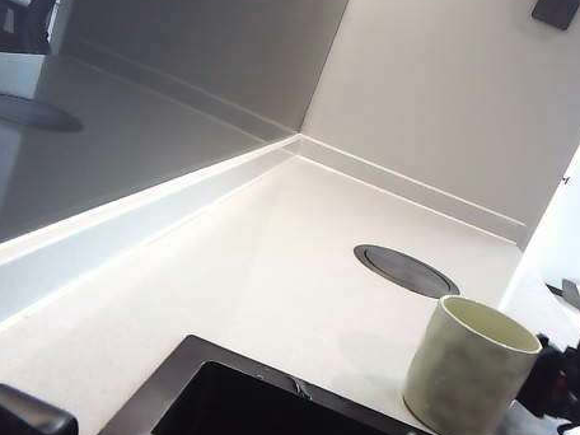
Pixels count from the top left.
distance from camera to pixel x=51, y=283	46.0 centimetres
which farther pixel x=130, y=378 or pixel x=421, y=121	Pixel x=421, y=121
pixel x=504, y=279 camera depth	97.1 centimetres
